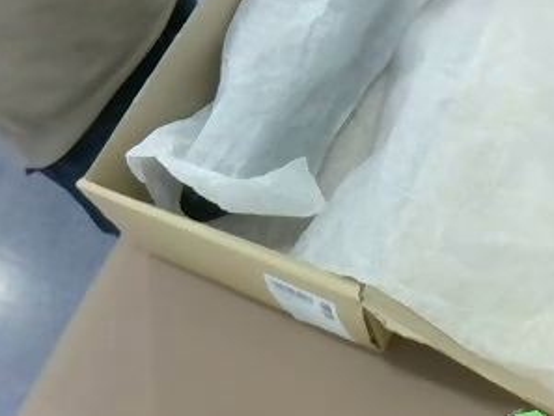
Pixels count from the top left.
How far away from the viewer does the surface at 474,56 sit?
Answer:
0.416 metres.
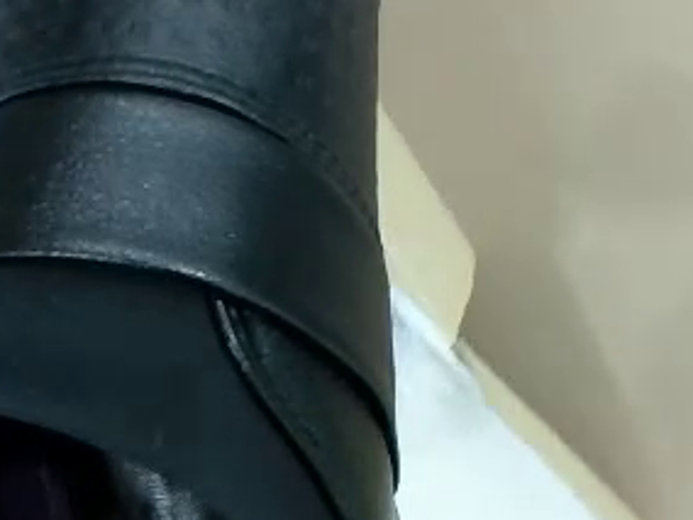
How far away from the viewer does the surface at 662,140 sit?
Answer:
0.357 metres.
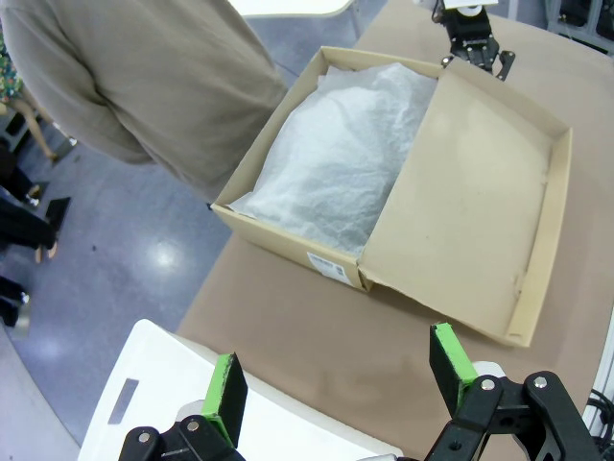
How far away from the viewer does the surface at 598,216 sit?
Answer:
0.415 metres.
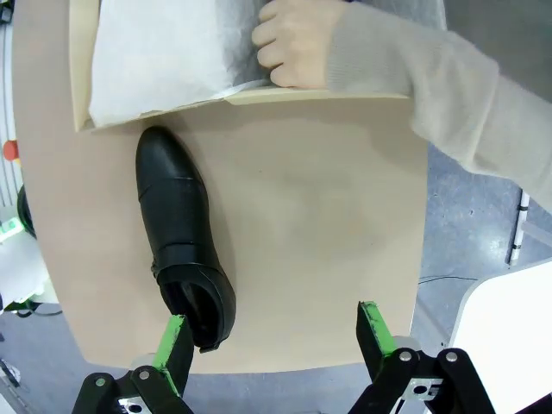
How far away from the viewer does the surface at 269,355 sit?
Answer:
0.468 metres.
